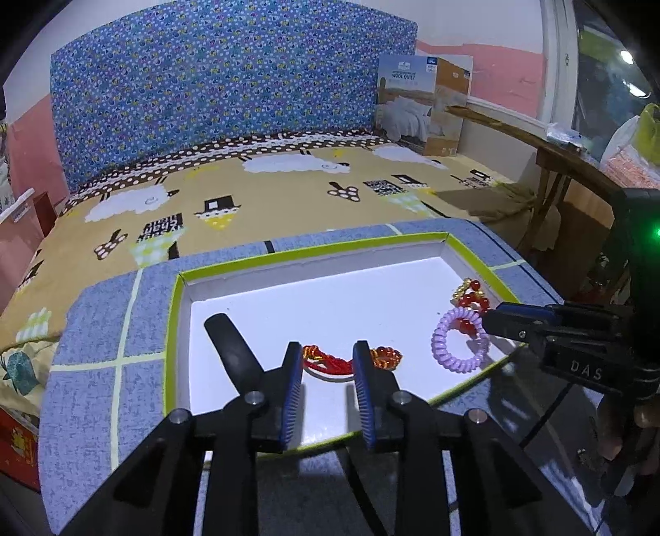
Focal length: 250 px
Find the yellow sheep-print sheet. Give the pixel, then the depth in inches.
Answer:
<247, 194>, 22.2 in
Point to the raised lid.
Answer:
This photo doesn't show any raised lid.
When you look at this photo, can you tell me which of the two, the cardboard box near <424, 103> or the spot at pixel <240, 383>, is positioned farther away from the camera that took it?
Answer:
The more distant is the cardboard box near <424, 103>.
